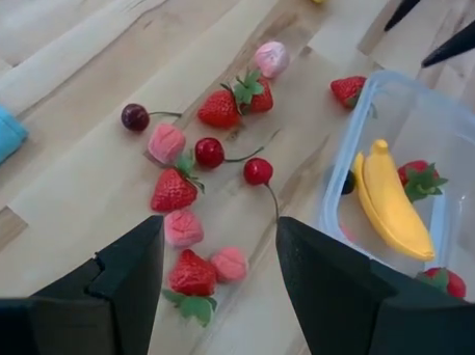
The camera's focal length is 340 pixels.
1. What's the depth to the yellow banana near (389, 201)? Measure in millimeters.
approximately 264 mm
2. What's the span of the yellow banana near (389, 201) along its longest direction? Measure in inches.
approximately 3.4 in
